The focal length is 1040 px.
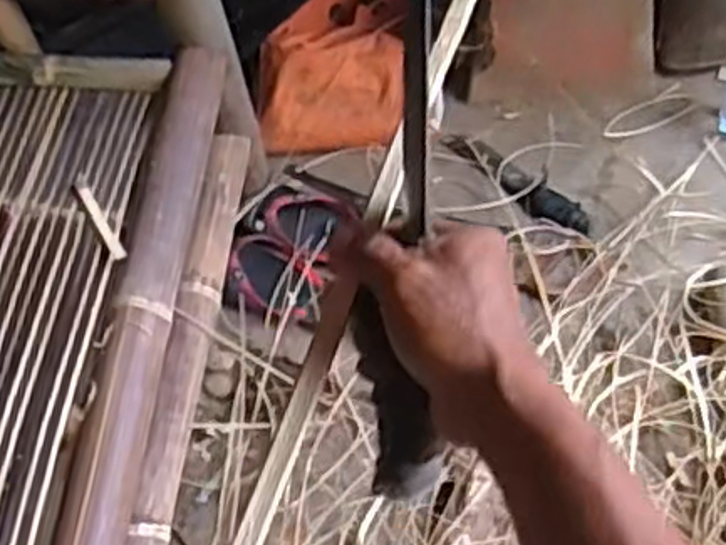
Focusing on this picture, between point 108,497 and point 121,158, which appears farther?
point 121,158

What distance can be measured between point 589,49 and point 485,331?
117.2 cm

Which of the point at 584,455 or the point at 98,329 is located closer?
the point at 584,455

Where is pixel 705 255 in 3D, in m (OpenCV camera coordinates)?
(0.474, -0.025, 1.411)

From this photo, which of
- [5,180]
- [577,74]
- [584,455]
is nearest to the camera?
[584,455]

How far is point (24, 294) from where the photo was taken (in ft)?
3.919

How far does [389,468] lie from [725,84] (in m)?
1.231

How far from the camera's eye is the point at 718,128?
60.13 inches

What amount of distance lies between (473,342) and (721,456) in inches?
36.78

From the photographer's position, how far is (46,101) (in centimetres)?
131.9

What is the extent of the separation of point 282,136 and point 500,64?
0.337 m

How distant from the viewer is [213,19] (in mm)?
1317

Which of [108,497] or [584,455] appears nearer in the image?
[584,455]

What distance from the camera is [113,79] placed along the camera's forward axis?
1.330 m

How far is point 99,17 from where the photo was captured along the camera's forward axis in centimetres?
156.2

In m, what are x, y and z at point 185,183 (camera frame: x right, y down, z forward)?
(-0.205, -0.101, 1.264)

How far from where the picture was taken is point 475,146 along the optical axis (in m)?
1.585

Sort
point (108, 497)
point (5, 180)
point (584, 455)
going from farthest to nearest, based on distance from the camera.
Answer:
point (5, 180), point (108, 497), point (584, 455)

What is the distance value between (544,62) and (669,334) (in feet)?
1.487

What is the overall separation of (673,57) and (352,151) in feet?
1.611

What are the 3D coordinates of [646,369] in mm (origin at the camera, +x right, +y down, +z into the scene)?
(379, 129, 1352)

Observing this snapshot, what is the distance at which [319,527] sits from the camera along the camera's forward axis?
1.343 meters

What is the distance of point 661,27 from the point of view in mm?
1487
